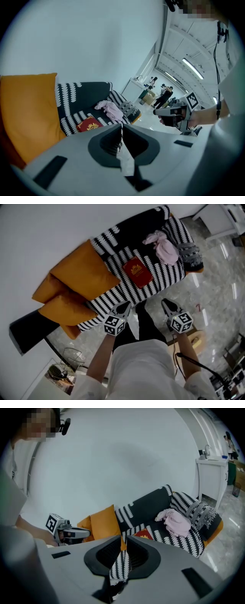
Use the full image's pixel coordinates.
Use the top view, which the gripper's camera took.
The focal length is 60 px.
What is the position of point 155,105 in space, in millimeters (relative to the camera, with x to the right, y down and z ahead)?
(2037, 537, 3225)

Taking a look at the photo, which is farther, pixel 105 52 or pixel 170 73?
pixel 170 73

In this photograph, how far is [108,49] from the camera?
1.568 ft

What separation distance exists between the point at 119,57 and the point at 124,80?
1.971 ft

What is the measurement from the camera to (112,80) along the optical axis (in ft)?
2.985

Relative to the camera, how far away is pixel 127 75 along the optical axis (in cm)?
123.0

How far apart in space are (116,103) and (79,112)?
490 mm

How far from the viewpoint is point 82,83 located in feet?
1.553

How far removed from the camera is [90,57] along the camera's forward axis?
0.409 metres

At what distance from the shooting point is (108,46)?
1.468ft

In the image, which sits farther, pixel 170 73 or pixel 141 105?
pixel 170 73

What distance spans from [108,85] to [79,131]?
65.3 cm

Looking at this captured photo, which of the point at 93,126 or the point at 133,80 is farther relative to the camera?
the point at 133,80

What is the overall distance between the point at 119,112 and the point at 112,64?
0.617 metres

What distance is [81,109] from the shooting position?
53.4cm

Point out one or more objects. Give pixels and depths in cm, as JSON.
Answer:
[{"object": "red book", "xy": [88, 124], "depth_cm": 42.1}]

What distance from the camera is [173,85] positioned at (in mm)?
3992

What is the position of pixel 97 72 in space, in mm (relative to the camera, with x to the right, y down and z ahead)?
(-271, -269, 576)
